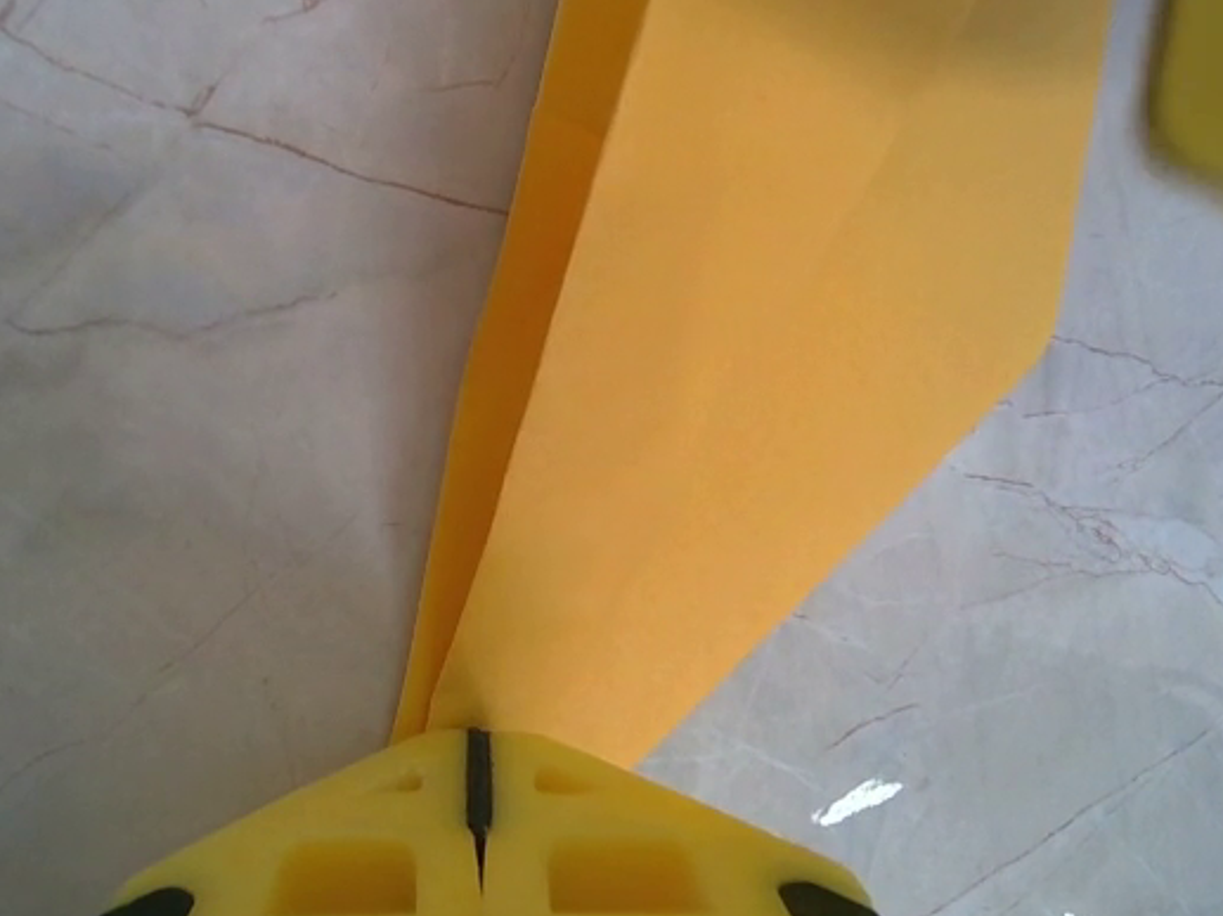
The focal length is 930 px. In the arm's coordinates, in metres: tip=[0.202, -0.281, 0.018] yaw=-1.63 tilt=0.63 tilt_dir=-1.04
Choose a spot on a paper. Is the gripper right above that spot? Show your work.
Paper: at (769, 337)
Spot straight below the gripper: (463, 770)
Error right in the picture ≈ 0.037 m
Error up in the picture ≈ 0.044 m
Picture right, in the arm's axes = (cos(yaw), sin(yaw)) = (cos(-1.63), sin(-1.63)) = (-0.059, -0.998)
Picture up, in the arm's axes = (-sin(yaw), cos(yaw)) = (0.998, -0.059)
Move = error right × picture right + error up × picture up = 0.037 × (-0.059, -0.998) + 0.044 × (0.998, -0.059) = (0.042, -0.040) m
Target = tip + move = (0.202, -0.281) + (0.042, -0.040) = (0.244, -0.321) m
Distance to move = √(0.042² + (-0.040)²) = 0.058 m
Lined up (within 0.02 m)? 0.058 ≥ 0.02, so no
